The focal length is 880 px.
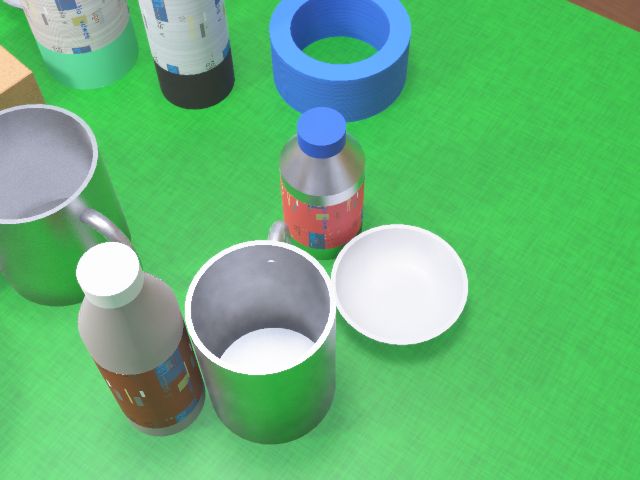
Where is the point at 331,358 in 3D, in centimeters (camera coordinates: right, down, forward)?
(0.7, 6.7, 50.0)

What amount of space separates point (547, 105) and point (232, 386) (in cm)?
36.0

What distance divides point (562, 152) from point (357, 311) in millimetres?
209

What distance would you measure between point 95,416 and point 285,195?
0.186 metres

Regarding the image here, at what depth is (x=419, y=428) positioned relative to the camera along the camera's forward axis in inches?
21.66

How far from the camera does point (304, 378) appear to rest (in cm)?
47.6

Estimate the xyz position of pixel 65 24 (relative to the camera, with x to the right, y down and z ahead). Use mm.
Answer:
(-186, -157, 641)

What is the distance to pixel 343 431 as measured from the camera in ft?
1.804

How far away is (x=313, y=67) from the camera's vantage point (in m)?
0.646

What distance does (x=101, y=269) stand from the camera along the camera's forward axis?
1.389ft

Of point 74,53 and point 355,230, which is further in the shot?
point 74,53

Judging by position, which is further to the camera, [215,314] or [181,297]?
[181,297]

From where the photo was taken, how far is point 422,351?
57.8 cm

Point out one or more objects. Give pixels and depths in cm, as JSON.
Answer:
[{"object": "bottle", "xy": [139, 341], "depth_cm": 44.7}]

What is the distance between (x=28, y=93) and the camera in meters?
0.669

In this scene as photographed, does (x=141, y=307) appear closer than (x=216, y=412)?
Yes

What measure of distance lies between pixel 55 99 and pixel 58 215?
0.210 metres

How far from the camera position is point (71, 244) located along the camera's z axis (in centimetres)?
54.5
